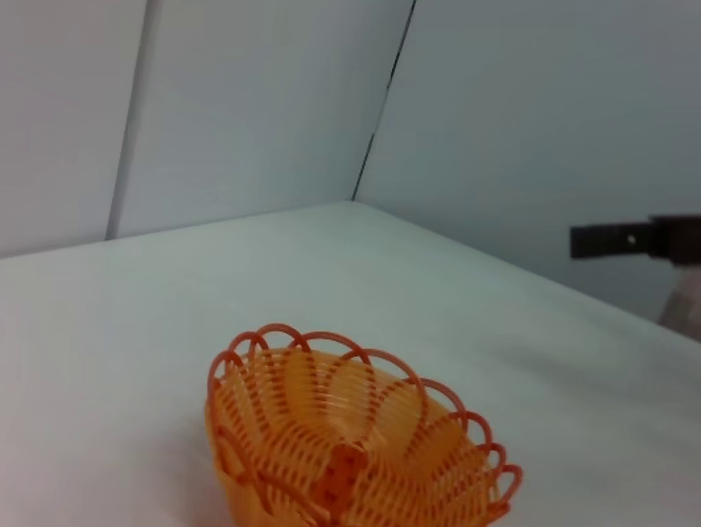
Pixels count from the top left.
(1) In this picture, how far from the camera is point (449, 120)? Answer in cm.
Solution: 88.4 centimetres
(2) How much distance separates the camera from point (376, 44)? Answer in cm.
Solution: 83.1 centimetres
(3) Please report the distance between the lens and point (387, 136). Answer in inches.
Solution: 35.9 inches
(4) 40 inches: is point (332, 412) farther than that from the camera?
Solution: no
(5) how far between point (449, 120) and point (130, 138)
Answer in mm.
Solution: 413 millimetres
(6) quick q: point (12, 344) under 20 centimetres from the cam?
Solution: no
